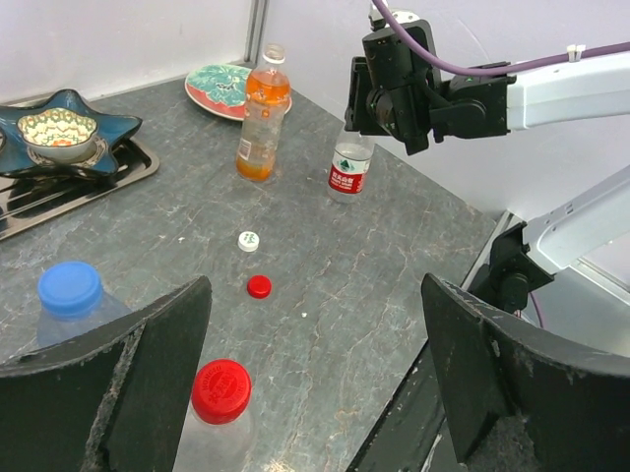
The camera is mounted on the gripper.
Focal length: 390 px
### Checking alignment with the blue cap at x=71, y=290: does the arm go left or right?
Left.

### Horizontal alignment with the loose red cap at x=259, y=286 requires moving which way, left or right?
Left.

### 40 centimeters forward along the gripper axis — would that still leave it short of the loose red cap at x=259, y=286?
No.

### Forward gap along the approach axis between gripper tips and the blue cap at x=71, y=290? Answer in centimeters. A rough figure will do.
4 centimeters.

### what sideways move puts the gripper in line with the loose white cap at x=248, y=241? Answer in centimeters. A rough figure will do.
Left by 10 centimeters.

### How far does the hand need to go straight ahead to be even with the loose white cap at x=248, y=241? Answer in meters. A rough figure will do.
0.27 meters.

